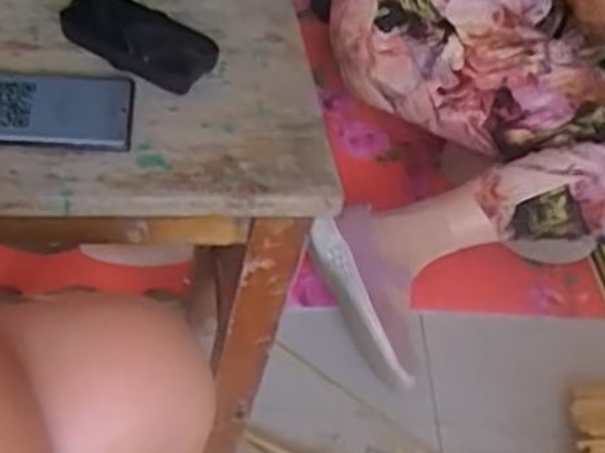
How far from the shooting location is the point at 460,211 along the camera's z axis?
1.02 m

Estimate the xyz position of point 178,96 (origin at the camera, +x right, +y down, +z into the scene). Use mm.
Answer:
(-86, -89, 566)

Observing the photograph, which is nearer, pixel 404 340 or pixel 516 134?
pixel 404 340

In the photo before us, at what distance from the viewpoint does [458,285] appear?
1103mm

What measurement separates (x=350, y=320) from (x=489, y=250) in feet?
0.83

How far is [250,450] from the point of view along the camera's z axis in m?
0.88

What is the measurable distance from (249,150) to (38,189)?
0.14 meters

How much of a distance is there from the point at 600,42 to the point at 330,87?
39.2 cm

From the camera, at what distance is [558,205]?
1.01m

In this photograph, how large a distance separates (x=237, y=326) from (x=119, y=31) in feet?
0.78

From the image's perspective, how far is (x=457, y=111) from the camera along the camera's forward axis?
1115 mm

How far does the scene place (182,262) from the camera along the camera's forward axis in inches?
39.82

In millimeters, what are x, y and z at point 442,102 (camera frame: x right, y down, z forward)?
(179, -161, 1121)

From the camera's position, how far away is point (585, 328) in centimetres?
108.7

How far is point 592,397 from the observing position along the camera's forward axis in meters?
0.99

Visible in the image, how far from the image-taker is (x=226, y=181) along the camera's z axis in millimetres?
526

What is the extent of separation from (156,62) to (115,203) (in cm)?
11.4

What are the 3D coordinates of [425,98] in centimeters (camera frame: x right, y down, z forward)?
(15.7, -16.6, 112.2)

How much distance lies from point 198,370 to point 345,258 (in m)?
0.59
